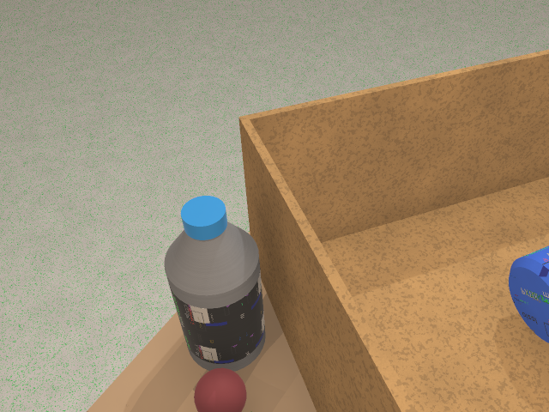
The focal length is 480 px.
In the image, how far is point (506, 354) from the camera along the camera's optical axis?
402 millimetres

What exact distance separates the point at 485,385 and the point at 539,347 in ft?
0.215

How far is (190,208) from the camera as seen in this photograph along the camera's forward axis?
1.063 ft

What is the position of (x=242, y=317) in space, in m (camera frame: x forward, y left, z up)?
(0.358, 0.024, -0.083)

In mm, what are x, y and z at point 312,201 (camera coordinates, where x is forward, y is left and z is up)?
(456, -36, 4)

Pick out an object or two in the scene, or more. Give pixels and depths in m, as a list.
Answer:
- ball (220,391): 0.350 m

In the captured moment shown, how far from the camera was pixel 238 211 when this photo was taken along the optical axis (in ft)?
5.212

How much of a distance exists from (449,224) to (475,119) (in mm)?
116

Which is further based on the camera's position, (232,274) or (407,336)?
(407,336)

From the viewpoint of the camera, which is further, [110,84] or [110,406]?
[110,84]

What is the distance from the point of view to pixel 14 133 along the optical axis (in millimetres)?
1971

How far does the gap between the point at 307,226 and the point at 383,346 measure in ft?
0.594

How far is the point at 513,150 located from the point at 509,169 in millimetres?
28

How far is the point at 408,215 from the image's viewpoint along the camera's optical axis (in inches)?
20.53

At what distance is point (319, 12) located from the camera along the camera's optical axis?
9.154ft

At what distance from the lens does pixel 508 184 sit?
547 millimetres

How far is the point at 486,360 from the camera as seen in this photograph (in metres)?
0.399

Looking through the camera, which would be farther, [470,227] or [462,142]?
[470,227]
